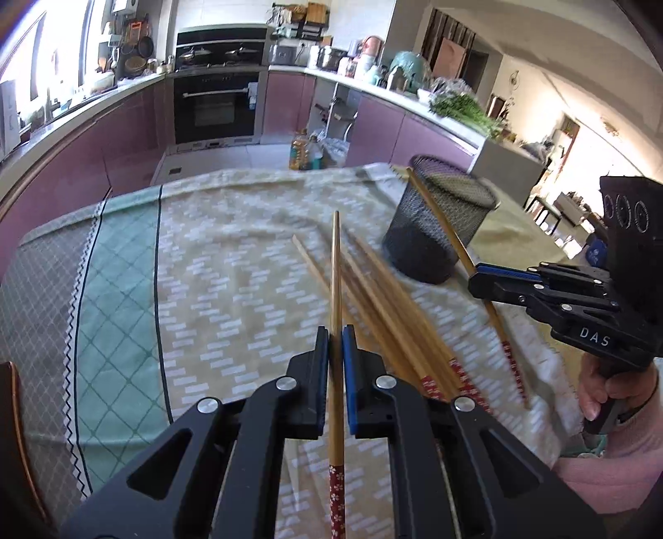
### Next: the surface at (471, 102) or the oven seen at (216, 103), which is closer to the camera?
The surface at (471, 102).

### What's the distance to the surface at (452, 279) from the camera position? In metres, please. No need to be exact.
Around 0.25 m.

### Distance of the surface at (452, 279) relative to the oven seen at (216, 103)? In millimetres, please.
Around 2326 mm.

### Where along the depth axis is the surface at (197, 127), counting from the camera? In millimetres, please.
Around 1770 mm.

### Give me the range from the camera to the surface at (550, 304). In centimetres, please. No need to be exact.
Around 11 cm.

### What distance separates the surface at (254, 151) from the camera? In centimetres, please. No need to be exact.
Around 203 cm.

